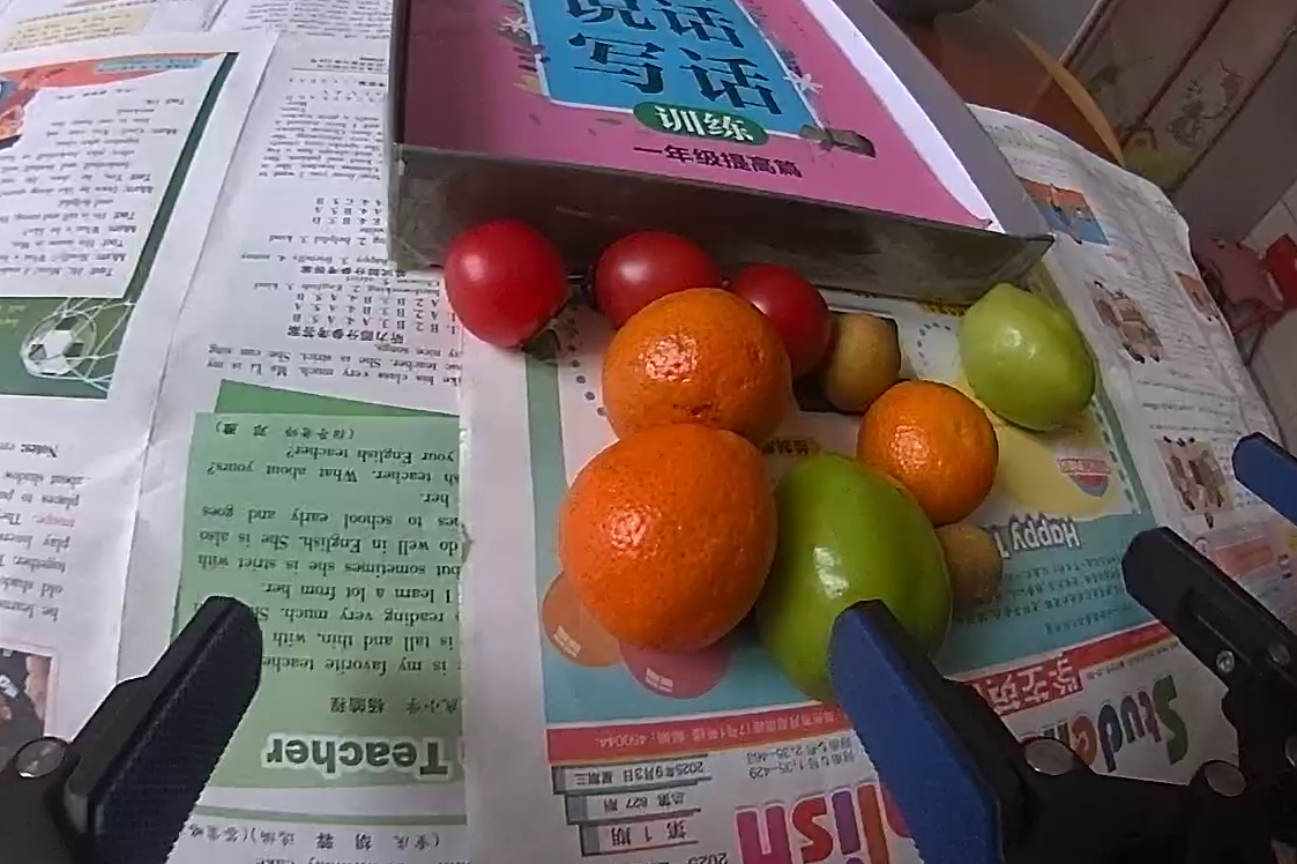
Suppose the lens is sharp at the distance of the green fruit @ (x=1026, y=356). Is the orange @ (x=666, y=522) blurry from being behind the focus or in front of the focus?
in front of the focus
If the green fruit @ (x=1026, y=356) and the orange @ (x=666, y=522) are sorted by x with reverse=True, which ends up last, the green fruit @ (x=1026, y=356) or the orange @ (x=666, y=522)?
the orange
If someone pokes the right side of the orange @ (x=666, y=522) from the camera's perspective, does it slide farther or closer with respect to the green fruit @ (x=1026, y=356)?
farther
